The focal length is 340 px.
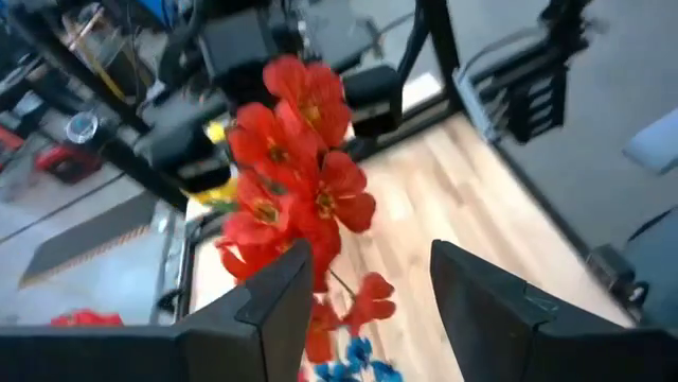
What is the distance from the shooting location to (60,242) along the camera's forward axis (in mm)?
2978

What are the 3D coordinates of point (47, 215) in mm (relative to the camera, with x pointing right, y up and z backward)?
(-2978, -219, -3424)

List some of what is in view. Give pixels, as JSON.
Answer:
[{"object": "red heads", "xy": [302, 159]}]

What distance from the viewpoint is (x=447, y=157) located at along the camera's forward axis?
0.700m

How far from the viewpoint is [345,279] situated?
2.085ft

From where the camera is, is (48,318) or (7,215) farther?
(7,215)

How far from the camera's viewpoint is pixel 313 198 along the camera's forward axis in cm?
14.3

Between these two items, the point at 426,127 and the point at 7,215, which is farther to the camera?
the point at 7,215

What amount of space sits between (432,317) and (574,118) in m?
1.566

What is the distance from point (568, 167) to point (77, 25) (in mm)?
1829

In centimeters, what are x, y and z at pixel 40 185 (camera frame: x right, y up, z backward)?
(-350.2, 10.5, -394.3)

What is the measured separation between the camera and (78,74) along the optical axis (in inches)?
36.10

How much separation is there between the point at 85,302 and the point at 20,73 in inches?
92.79

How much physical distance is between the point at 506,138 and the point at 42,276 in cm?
354.1

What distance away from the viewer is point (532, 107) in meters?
0.771

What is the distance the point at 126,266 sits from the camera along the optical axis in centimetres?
238.8

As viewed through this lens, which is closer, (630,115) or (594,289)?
(594,289)

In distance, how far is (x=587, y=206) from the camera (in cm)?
136.4
